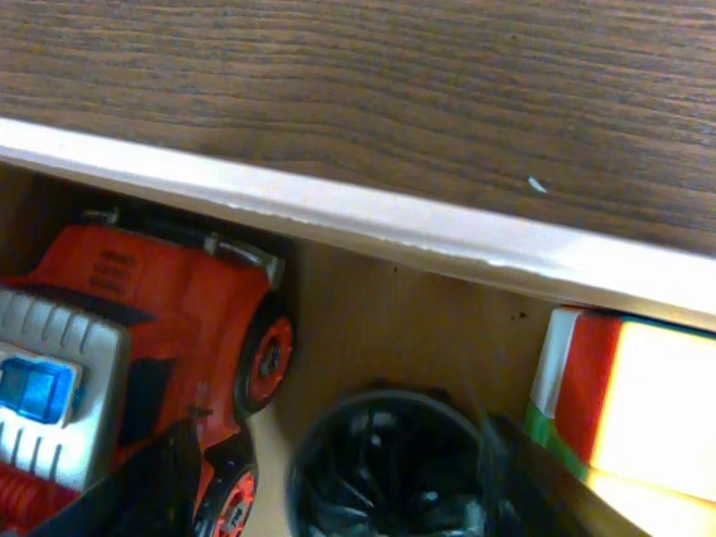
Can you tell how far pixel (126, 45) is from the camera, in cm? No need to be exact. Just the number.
16
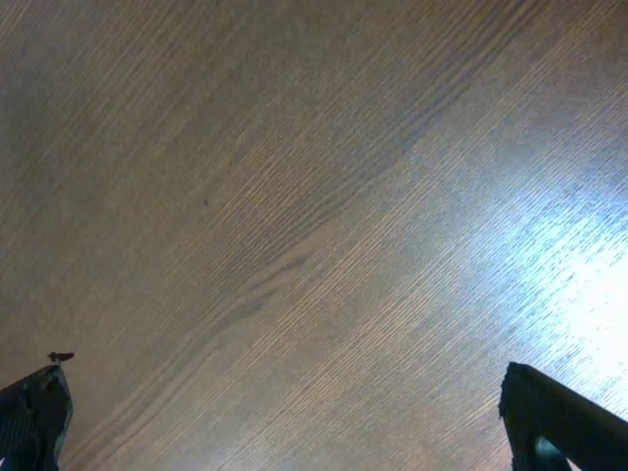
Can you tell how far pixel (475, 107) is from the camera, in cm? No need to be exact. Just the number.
31
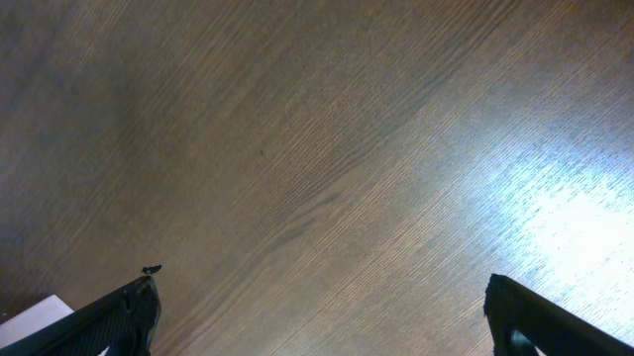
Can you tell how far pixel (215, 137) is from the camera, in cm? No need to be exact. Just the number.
32
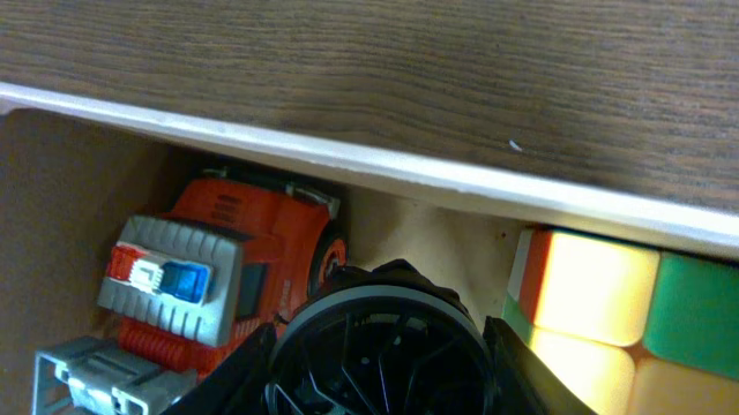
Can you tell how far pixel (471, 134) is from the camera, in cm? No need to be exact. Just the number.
15
